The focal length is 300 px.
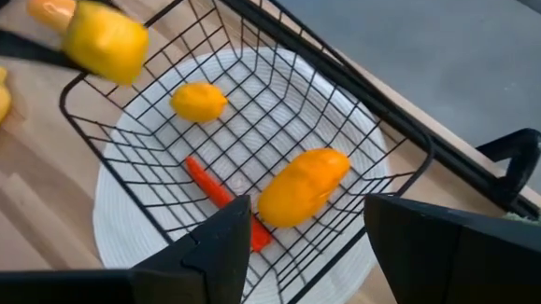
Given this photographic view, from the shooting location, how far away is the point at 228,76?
0.417 m

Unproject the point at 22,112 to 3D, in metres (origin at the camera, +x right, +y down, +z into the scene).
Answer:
(-0.341, -0.055, 0.426)

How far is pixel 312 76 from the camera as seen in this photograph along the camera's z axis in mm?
369

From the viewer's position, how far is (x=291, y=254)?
1.143ft

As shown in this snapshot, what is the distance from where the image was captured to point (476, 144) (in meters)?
1.271

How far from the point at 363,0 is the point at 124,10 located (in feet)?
4.505

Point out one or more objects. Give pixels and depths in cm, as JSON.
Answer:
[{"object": "red chili", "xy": [218, 193], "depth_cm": 36.1}, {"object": "lemon", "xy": [199, 102], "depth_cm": 36.4}, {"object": "orange mango", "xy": [303, 187], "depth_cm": 32.1}]

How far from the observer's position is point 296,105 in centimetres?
39.8

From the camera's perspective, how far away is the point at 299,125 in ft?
1.287

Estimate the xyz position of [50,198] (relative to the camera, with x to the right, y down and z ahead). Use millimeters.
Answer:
(-278, 59, 390)

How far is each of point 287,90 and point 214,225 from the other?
34.1 cm

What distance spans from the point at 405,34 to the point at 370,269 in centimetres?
142.1

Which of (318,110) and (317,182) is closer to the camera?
(317,182)

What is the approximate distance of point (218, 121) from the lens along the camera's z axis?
0.401 meters

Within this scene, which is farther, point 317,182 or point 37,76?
point 37,76

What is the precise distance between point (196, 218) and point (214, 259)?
0.319m

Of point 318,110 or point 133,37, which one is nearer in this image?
point 133,37

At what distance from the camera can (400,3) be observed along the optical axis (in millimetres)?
1492
